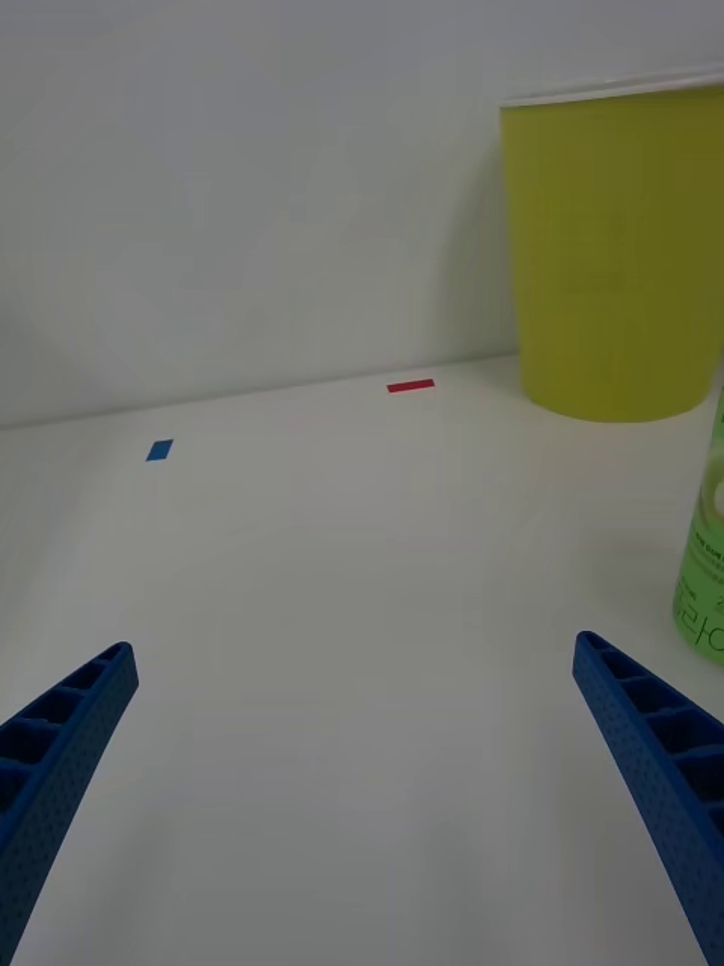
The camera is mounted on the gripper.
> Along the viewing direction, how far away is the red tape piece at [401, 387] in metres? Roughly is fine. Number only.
0.59
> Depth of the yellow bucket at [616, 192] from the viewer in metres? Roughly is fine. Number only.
0.38
